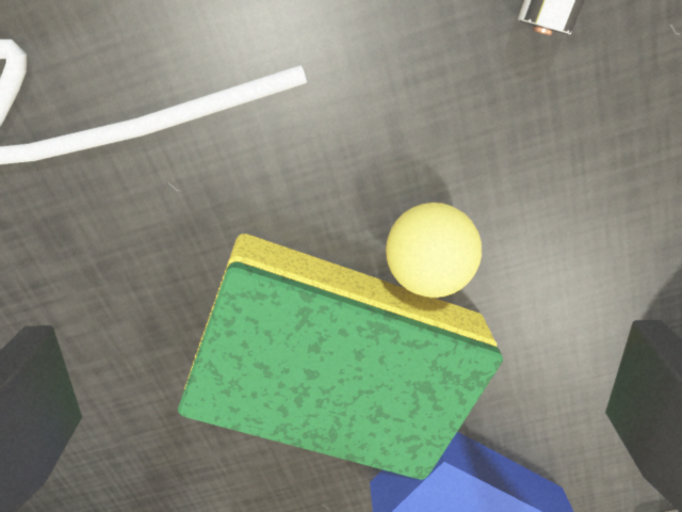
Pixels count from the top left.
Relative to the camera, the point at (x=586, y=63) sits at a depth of 15.5 centimeters.
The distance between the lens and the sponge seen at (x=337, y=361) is 16.8 centimeters.
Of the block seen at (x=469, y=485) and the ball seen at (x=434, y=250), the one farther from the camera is the block.
